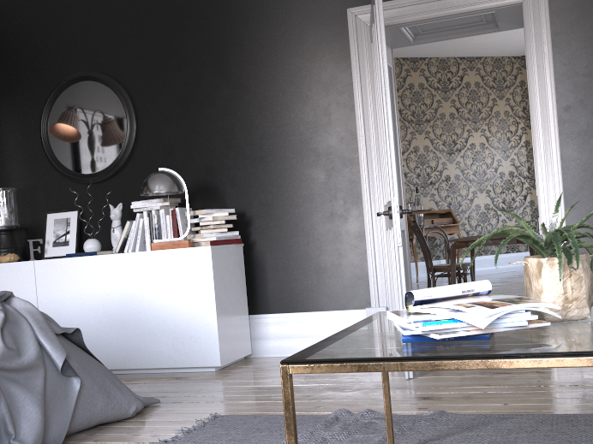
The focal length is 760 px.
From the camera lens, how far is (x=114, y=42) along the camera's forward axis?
6262mm

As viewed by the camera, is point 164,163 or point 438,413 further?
point 164,163

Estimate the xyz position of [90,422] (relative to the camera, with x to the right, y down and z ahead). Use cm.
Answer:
(-102, 100, 376)

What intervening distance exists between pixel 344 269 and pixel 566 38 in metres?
2.21

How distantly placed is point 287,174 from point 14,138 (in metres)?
2.51

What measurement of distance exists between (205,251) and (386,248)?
1.31 metres

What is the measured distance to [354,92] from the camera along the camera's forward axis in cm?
557

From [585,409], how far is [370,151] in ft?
8.74

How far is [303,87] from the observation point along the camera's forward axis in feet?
18.8

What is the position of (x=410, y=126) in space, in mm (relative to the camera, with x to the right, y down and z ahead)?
(1995, -1671, 13270)

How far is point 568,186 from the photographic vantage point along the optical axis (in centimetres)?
510

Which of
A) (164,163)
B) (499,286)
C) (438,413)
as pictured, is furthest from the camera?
(499,286)

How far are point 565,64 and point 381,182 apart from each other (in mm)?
1475

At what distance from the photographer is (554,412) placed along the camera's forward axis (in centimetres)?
338

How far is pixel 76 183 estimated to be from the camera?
6.39 meters

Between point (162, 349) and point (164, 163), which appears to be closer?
point (162, 349)

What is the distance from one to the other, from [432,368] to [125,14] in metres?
5.16

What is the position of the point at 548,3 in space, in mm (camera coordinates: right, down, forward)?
(1702, -1472, 5142)

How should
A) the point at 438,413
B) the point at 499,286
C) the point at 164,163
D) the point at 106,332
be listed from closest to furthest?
the point at 438,413, the point at 106,332, the point at 164,163, the point at 499,286

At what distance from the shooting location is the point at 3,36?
662 cm

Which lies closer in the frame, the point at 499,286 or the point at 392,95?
the point at 392,95

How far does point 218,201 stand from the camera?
5959mm

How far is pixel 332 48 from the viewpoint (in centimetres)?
565
